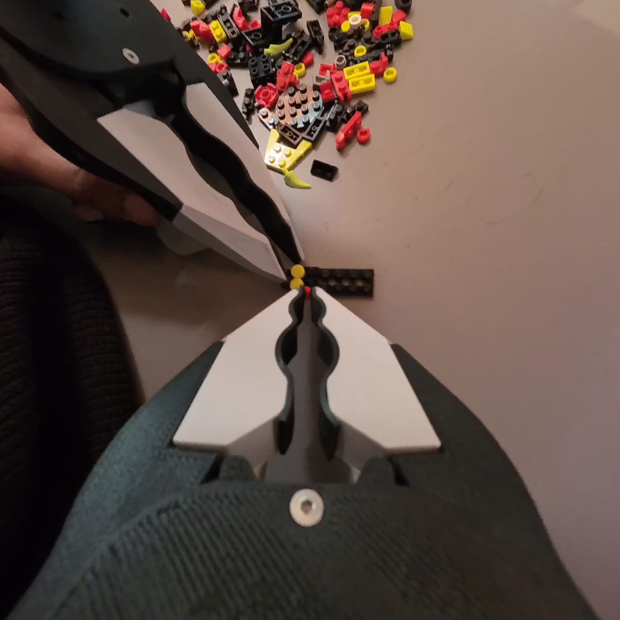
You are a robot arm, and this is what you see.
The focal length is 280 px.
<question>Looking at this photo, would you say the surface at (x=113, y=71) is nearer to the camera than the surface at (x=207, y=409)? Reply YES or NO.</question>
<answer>NO</answer>
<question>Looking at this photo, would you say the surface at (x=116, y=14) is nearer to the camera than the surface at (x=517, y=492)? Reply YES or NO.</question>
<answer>NO</answer>
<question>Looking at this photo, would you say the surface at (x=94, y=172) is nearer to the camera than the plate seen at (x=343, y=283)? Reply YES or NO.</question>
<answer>YES</answer>
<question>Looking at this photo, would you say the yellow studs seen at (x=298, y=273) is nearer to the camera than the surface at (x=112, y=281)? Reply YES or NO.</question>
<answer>YES</answer>
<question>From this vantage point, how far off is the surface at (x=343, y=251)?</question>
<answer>172 millimetres</answer>
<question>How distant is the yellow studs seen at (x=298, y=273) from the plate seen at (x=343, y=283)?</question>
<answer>28 millimetres</answer>
